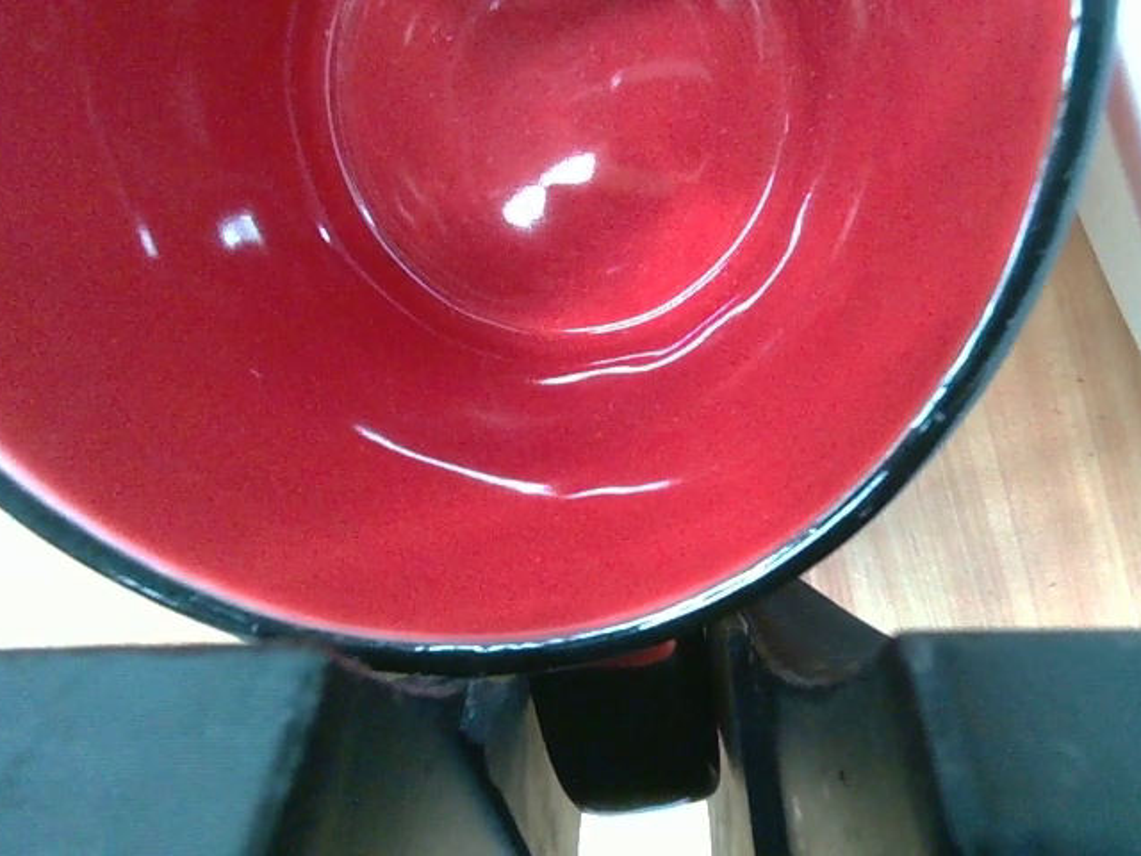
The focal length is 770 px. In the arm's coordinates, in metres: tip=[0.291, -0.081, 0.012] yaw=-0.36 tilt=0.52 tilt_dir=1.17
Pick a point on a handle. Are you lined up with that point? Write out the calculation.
Handle: at (623, 708)
Spot straight below the gripper: (619, 515)
Offset right in the picture ≈ 0.002 m
Offset up in the picture ≈ 0.011 m (measured parallel to the ground, though from here the point appears below the landing spot)
Picture right, in the arm's axes = (cos(yaw), sin(yaw)) = (cos(-0.36), sin(-0.36)) = (0.936, -0.352)
Picture up, in the arm's axes = (-sin(yaw), cos(yaw)) = (0.352, 0.936)
Move = offset right × picture right + offset up × picture up = 0.002 × (0.936, -0.352) + 0.011 × (0.352, 0.936) = (0.006, 0.010) m
Goal = tip + move = (0.291, -0.081) + (0.006, 0.010) = (0.297, -0.071) m
Length of the move = √(0.006² + 0.010²) = 0.012 m
Lined up (within 0.02 m)? 0.012 < 0.02, so yes
